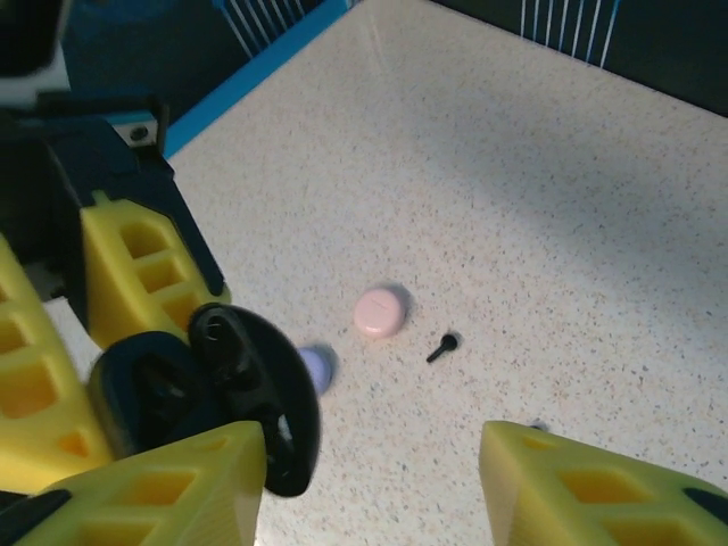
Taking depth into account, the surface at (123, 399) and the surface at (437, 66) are 57.8 cm apart.
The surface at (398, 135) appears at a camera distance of 53.1 cm.
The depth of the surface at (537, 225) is 42.9 cm.
